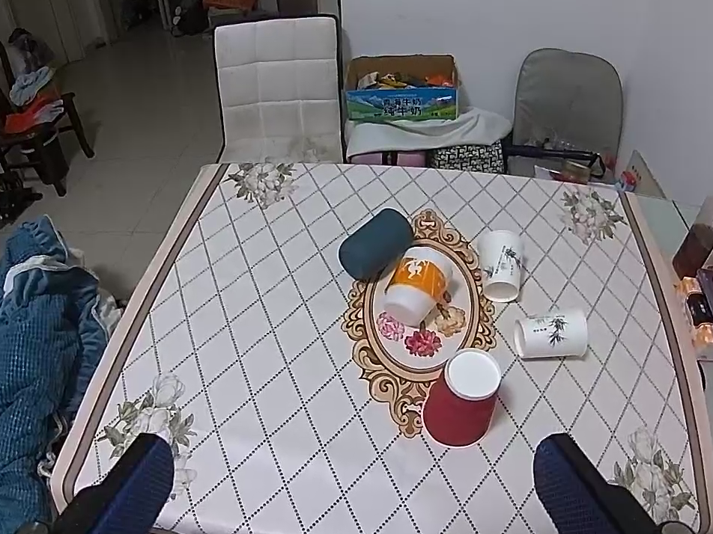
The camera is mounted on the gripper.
130 millimetres of clearance, enough for the red cup near (458, 409)? Answer: Yes.
Along the viewing direction, how far away is the red cup near (458, 409), in millimetres? Number only. Answer: 454
